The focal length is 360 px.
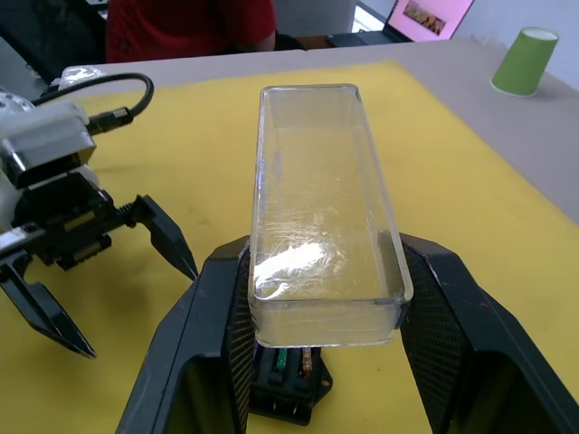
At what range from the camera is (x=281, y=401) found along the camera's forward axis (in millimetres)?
197

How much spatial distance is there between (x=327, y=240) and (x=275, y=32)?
0.923 m

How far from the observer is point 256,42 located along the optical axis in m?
0.846

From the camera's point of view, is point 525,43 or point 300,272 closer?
point 300,272

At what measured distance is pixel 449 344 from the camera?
0.207ft

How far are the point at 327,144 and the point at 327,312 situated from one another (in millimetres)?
56

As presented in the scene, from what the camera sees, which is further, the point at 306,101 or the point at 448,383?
the point at 306,101

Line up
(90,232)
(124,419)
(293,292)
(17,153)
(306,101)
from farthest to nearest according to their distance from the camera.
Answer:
(90,232), (17,153), (306,101), (293,292), (124,419)

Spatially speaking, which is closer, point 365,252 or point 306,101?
point 365,252

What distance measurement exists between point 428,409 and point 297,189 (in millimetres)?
61

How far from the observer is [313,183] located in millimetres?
102

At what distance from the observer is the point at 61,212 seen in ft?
0.668

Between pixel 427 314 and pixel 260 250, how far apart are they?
0.134ft

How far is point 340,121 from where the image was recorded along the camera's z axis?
115 millimetres

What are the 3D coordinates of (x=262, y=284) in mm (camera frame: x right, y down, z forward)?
(-6, 16, 82)

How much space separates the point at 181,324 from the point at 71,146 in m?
0.169

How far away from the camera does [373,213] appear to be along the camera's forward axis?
9.4cm

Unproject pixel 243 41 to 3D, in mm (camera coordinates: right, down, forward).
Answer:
(-108, -409, 838)

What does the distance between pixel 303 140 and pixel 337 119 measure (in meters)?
0.014

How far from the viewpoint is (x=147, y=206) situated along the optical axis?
0.784 feet

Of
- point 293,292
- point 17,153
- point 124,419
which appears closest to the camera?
point 124,419

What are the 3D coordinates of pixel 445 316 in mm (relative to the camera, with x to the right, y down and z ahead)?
(28, 19, 64)

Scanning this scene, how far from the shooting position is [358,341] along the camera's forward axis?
87 mm
